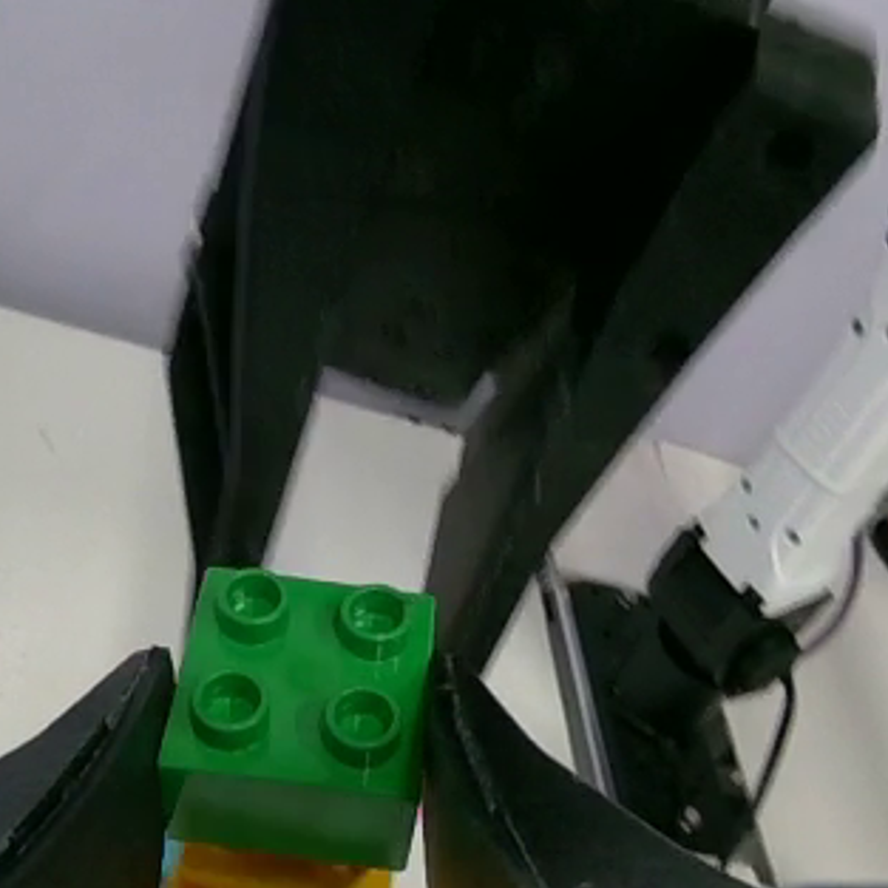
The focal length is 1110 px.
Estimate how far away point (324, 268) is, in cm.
15.7
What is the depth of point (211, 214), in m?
0.19
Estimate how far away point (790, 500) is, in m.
0.53
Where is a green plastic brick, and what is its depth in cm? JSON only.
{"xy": [290, 750], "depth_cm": 13.3}
